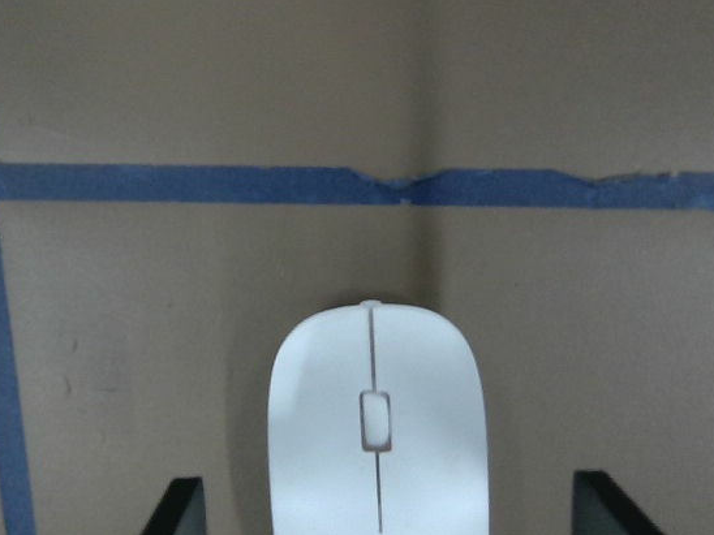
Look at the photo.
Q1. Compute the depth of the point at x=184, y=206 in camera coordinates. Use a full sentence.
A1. The point at x=184, y=206 lies at roughly 16.3 cm from the camera.

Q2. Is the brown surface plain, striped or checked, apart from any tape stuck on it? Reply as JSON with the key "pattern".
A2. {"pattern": "plain"}

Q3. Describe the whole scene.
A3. A white computer mouse with a scroll wheel sits on a plain brownish surface, cut off by the bottom of the photo. Strips of blue tape run across the upper part and down the left side. Two dark gripper fingertips poke in at the bottom, one on each side of the mouse.

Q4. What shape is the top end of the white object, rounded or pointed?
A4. Its top end is rounded.

